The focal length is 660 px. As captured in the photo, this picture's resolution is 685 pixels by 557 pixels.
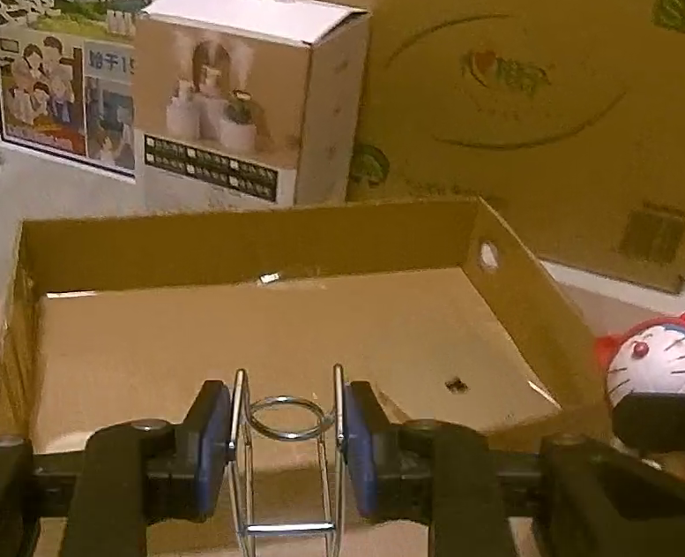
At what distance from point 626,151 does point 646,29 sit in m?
0.102

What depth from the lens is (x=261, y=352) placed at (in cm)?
42.3

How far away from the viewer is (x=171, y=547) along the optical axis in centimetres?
28.1

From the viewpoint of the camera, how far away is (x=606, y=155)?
1.645 feet

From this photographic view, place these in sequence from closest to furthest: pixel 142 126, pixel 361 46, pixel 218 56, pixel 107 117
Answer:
pixel 218 56, pixel 142 126, pixel 361 46, pixel 107 117

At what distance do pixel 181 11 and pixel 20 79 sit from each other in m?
0.250

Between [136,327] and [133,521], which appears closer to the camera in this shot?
[133,521]

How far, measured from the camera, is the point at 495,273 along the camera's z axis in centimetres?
48.8

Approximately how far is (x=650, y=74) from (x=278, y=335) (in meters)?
0.344

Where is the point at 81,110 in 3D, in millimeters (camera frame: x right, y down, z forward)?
(-241, -154, 562)

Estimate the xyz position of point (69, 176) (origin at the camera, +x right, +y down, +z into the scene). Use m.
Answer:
(-0.253, -0.093, 0.569)

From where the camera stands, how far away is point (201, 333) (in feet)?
1.403

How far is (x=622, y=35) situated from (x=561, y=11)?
52mm

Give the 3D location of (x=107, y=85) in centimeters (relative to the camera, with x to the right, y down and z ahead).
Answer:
(-20.8, -17.0, 53.9)

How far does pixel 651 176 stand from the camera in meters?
0.500

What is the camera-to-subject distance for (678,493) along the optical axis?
0.080m

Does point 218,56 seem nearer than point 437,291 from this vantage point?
Yes

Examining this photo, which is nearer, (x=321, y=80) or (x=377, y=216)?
(x=321, y=80)

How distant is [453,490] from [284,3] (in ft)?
1.393

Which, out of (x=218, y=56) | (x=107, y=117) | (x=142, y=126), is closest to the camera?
(x=218, y=56)

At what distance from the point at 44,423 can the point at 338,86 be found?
0.996ft

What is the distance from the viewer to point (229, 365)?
1.342 ft

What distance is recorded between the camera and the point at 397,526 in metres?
0.328
